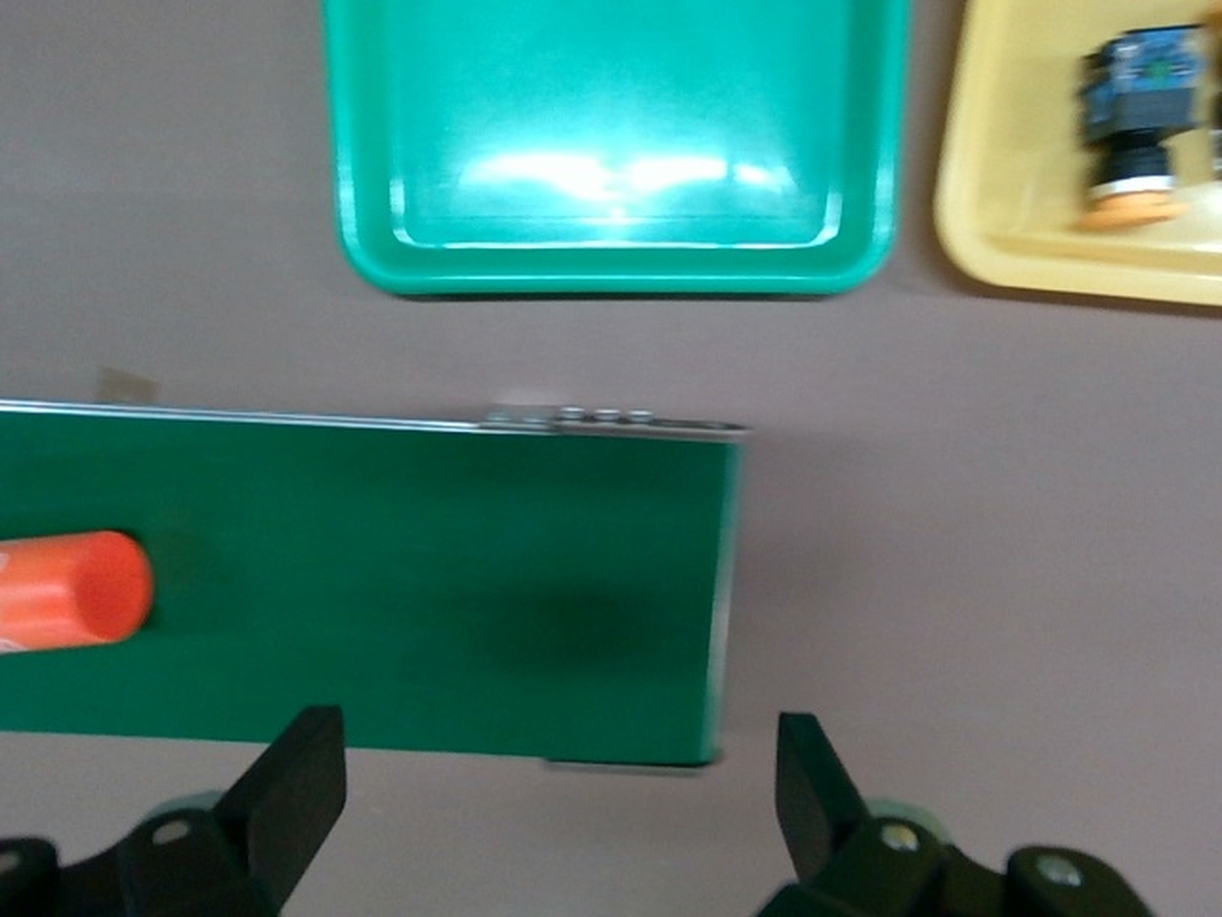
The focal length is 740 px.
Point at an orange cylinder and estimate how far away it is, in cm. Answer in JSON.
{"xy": [73, 591], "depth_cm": 28.7}
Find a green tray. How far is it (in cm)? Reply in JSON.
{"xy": [566, 144], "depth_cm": 34.8}
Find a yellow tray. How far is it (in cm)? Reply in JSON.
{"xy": [1016, 163], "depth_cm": 34.7}
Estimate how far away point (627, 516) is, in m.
0.313
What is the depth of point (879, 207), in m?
0.331
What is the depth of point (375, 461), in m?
0.308
